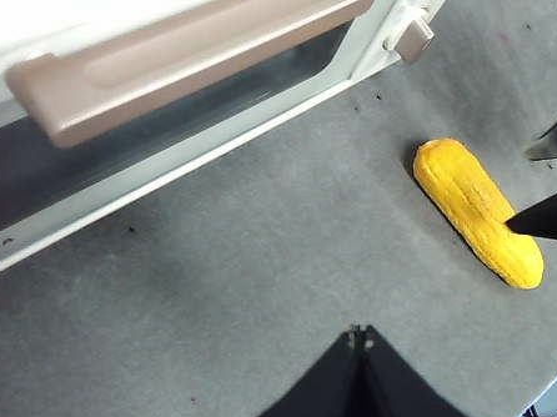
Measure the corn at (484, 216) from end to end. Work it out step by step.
Physical span ~ 13.5 cm
Edge pixels: (425, 143), (538, 284)
Span in pixels = sqrt((538 - 425)**2 + (284 - 143)**2) = 181 px
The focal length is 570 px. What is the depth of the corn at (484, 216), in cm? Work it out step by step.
Depth = focal length * physical span / span in pixels = 570 * 13.5 / 181 = 42.5 cm
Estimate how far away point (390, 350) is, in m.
0.113
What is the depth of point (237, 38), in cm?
19.9
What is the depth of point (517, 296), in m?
0.437
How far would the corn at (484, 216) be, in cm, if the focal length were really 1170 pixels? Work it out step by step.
Depth = focal length * physical span / span in pixels = 1170 * 13.5 / 181 = 87.3 cm
